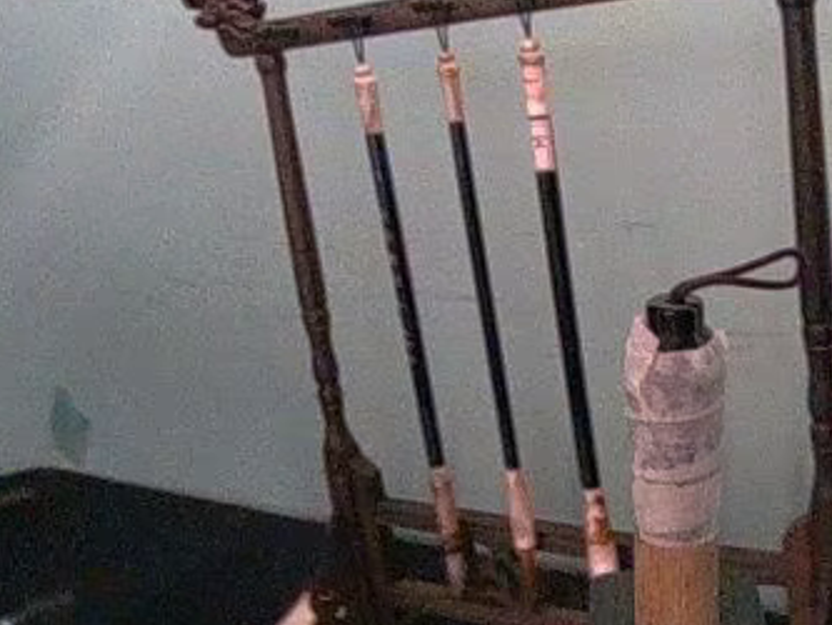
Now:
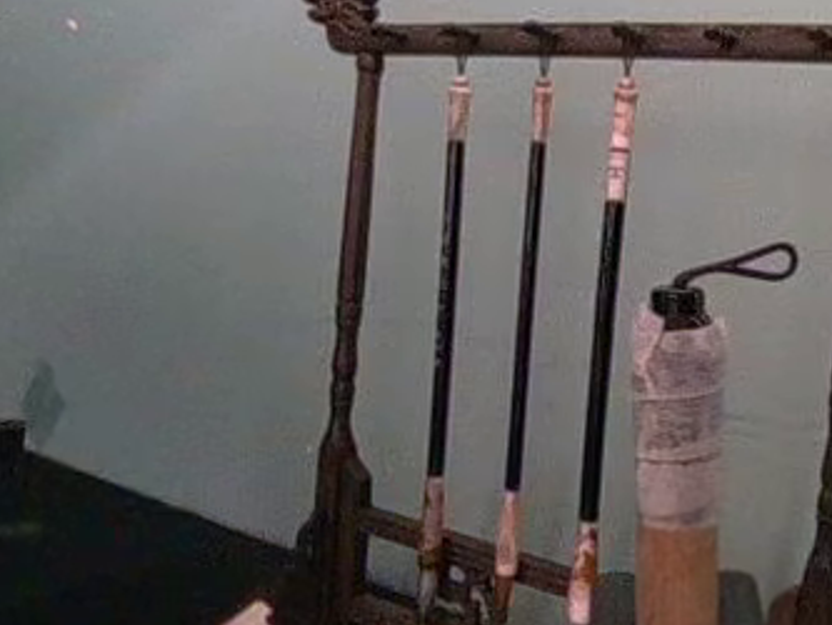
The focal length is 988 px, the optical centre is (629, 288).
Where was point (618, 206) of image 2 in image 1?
[550, 175]
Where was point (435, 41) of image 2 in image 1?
[328, 30]
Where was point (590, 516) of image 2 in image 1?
[592, 480]
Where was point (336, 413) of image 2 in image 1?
[329, 418]
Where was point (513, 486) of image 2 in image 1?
[513, 464]
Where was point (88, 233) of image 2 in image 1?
[61, 257]
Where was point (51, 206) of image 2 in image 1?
[18, 236]
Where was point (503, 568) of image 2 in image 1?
[522, 541]
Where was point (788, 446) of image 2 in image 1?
[783, 354]
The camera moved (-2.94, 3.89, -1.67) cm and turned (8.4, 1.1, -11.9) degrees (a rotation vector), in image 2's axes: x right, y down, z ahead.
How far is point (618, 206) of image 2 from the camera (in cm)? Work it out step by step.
In image 1: (550, 175)
Lens distortion: small
Corrected for the turn = (550, 175) rotated by (-8.4, -1.1, 11.9) degrees = (542, 304)
Parallax in y = 304 - 206 = 98 px
Pixels from centre = 304 - 288 = 16 px
Depth = (focal length · move down - pixels from centre · move ahead) / parallax = (988 · 3.89 - 16 · (-1.67)) / 98 = (3843.32 - (-26.72)) / 98 = 3870.04 / 98 = 39.5 cm
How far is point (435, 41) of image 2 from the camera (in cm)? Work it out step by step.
In image 1: (328, 30)
Lens distortion: small
Corrected for the turn = (328, 30) rotated by (-8.4, -1.1, 11.9) degrees = (361, 122)
Parallax in y = 122 - 41 = 81 px
Pixels from centre = 122 - 288 = -166 px
Depth = (focal length · move down - pixels from centre · move ahead) / parallax = (988 · 3.89 - (-166) · (-1.67)) / 81 = (3843.32 - 277.22) / 81 = 3566.1 / 81 = 44.0 cm
